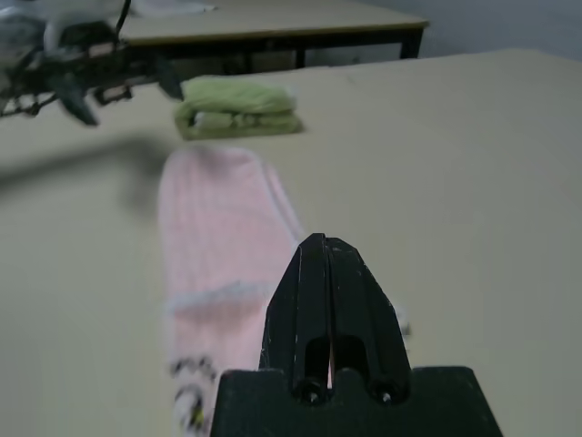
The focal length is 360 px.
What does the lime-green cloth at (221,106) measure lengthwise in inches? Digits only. 6.3
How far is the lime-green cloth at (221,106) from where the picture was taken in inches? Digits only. 18.9
